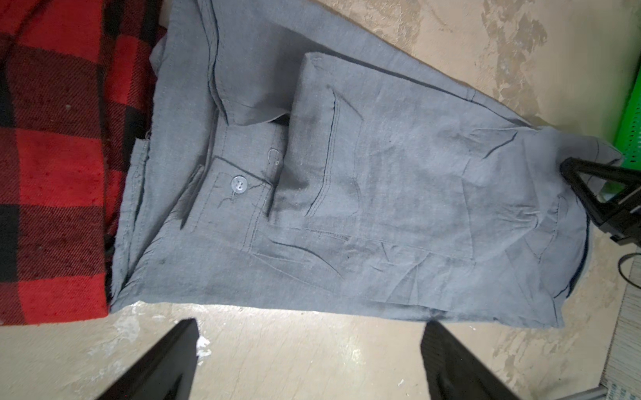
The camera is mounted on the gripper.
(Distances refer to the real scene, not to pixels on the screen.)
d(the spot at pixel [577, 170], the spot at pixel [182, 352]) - 45.6 centimeters.
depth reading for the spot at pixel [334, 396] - 29.5 centimeters.
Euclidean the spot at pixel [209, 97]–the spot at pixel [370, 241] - 18.7 centimeters.
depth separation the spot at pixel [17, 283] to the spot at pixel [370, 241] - 13.3 centimeters.
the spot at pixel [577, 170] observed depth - 34.4 centimeters.
